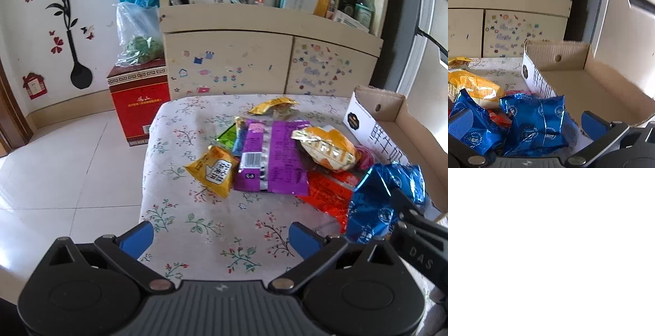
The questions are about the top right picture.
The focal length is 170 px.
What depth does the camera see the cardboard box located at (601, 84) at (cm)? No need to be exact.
43 centimetres
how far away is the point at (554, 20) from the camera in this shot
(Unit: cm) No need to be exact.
51 centimetres
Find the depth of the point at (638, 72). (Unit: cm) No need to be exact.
68 centimetres
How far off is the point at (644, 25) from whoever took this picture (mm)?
555 millimetres
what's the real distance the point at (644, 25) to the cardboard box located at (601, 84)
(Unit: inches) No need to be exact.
14 inches
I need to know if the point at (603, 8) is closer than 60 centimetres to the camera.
Yes
